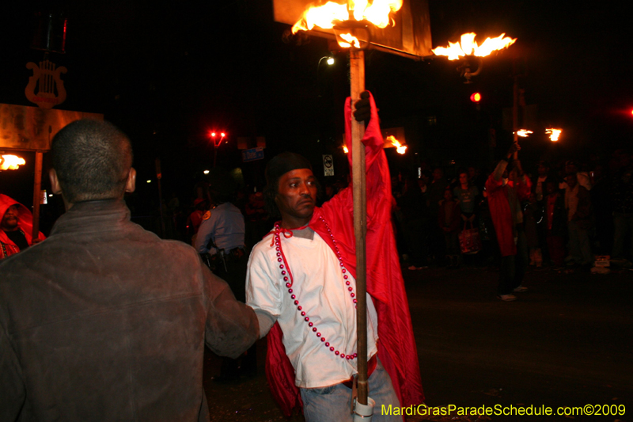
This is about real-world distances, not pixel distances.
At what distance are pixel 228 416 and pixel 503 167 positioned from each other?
5.10m

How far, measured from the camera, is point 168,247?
1.67m

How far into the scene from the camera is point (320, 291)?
8.09 ft

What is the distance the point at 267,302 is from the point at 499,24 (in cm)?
948

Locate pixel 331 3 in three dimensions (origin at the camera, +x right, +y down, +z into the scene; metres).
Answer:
(0.07, -1.00, 2.23)

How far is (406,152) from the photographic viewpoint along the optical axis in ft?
94.8

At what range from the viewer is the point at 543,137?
58.7 ft

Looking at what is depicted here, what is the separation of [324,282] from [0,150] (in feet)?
14.1

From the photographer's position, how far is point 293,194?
2789 mm

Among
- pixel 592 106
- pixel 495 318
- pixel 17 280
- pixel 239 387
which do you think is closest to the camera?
pixel 17 280

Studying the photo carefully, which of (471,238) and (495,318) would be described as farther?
(471,238)

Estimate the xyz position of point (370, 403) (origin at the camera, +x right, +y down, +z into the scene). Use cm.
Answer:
(25, 89, 214)

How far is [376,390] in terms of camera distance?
247cm

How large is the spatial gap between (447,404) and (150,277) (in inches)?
134

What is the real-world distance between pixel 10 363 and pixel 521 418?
3.79 meters

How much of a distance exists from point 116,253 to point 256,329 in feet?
2.66

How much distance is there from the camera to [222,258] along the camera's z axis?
5547 mm

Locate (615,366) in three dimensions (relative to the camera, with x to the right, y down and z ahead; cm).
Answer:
(300, 155, 461)

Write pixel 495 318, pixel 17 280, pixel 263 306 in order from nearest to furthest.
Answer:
pixel 17 280
pixel 263 306
pixel 495 318

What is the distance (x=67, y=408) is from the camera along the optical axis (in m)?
1.39

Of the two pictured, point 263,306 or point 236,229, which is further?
point 236,229

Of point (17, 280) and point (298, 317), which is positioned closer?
point (17, 280)

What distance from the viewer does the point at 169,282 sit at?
1.63 m
